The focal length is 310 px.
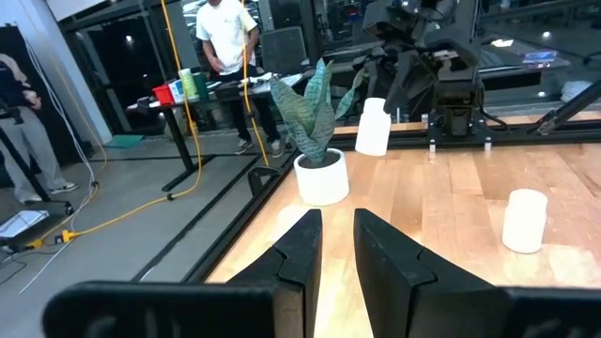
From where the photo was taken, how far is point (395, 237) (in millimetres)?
81

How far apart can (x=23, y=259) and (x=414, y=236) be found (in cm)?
268.2

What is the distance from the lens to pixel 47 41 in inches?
133.40

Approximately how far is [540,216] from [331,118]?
0.300m

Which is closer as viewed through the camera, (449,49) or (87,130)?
(449,49)

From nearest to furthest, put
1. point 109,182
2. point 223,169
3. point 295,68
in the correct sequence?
point 295,68 → point 223,169 → point 109,182

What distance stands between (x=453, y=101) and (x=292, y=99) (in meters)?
0.361

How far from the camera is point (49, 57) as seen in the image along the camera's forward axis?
135.44 inches

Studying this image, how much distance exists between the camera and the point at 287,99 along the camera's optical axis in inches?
18.06

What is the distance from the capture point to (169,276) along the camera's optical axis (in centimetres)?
163.6

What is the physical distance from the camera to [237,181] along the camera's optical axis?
2.534 metres

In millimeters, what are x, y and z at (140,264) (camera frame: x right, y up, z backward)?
(-963, -544, -1784)

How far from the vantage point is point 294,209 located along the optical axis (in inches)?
21.39

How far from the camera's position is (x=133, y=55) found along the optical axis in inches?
140.33

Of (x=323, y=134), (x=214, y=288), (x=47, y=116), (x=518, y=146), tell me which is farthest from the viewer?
(x=47, y=116)

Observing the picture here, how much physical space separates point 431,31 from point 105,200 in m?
3.021

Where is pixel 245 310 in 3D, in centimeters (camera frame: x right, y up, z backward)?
(-0.7, -1.6, -3.6)

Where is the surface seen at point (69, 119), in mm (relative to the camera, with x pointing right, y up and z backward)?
(-2819, 634, -3633)

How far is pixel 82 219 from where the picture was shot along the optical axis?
243.4cm

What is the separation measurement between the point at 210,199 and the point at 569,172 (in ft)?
7.134

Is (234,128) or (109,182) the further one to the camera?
(234,128)

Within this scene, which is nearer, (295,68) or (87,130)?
(295,68)

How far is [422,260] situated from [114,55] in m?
4.441
